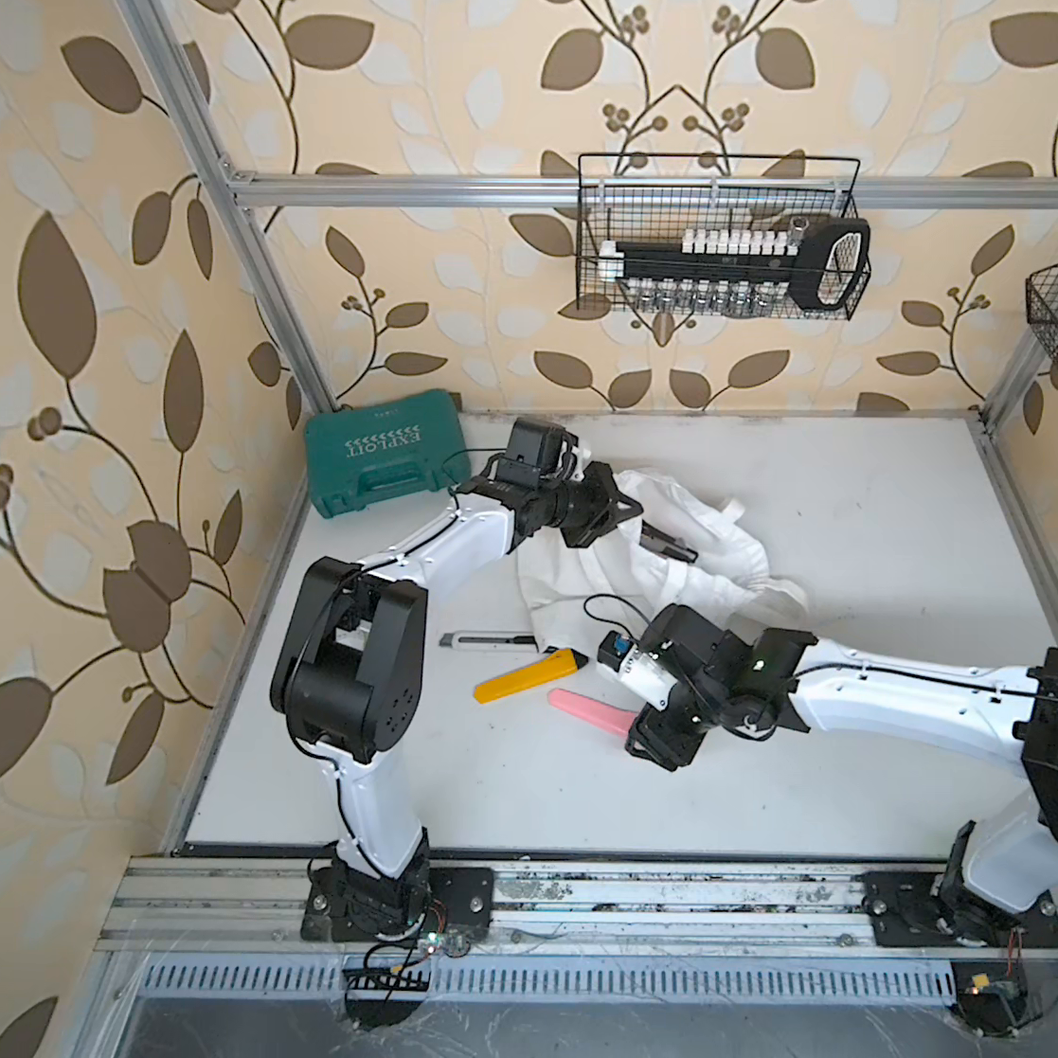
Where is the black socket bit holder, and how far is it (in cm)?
(704, 272), 87.3 cm
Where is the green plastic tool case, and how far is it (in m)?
(401, 446), 1.119 m
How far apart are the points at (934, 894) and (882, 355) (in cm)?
78.2
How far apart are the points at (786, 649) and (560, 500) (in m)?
0.313
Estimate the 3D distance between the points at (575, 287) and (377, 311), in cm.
40.7
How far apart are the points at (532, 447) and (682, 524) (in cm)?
32.6
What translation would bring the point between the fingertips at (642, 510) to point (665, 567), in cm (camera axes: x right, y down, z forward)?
2.6, 6.9, -6.1
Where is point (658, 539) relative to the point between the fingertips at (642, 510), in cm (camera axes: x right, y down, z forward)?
2.6, 4.5, 8.3
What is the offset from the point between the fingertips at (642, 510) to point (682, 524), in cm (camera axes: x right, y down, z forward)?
6.0, 2.3, 8.5
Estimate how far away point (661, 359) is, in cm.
117.5
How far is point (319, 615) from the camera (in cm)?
48.5
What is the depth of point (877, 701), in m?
0.539
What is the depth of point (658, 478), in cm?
91.9
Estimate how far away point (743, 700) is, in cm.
60.6
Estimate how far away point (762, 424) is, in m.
1.223
